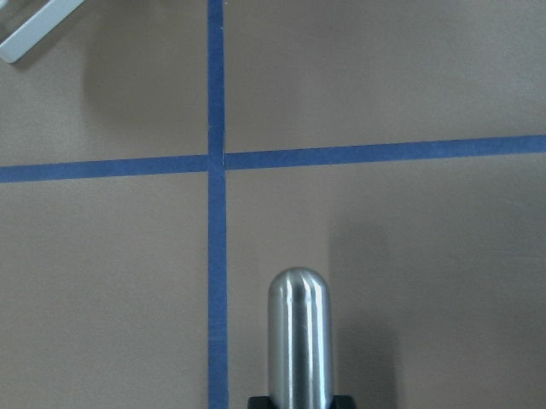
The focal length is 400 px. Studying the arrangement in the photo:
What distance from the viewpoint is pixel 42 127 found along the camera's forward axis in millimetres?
232

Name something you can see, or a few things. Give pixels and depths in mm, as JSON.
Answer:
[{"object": "shiny metal rod", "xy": [297, 342], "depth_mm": 144}]

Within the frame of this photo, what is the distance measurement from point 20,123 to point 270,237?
0.163 metres

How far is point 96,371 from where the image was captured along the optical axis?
0.200 metres

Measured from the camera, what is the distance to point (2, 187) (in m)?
0.225

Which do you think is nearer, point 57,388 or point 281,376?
point 281,376

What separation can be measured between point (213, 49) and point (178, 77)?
0.087 feet

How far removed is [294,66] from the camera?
0.228 m

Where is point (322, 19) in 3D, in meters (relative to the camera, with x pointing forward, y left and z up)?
(0.233, -0.029, 0.111)

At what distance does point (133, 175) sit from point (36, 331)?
0.313 feet

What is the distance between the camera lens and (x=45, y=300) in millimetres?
210

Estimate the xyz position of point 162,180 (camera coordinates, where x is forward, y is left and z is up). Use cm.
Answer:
(21.9, 6.1, 1.5)

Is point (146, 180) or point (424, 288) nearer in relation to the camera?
point (424, 288)

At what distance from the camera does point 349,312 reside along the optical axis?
0.196 metres

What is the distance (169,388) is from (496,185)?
7.69 inches

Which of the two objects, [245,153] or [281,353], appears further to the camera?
[245,153]

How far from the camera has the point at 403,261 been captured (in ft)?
0.656

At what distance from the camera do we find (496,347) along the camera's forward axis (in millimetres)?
188
